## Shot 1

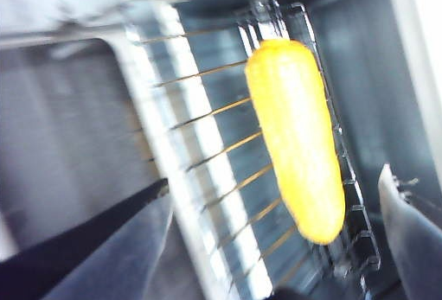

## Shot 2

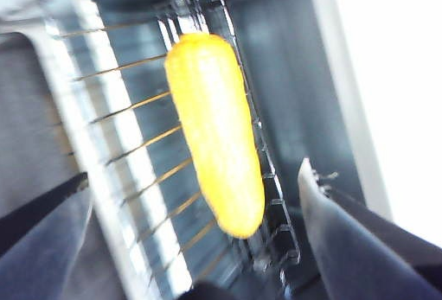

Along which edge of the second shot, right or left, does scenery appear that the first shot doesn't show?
right
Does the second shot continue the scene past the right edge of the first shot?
yes
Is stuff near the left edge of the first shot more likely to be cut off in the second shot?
yes
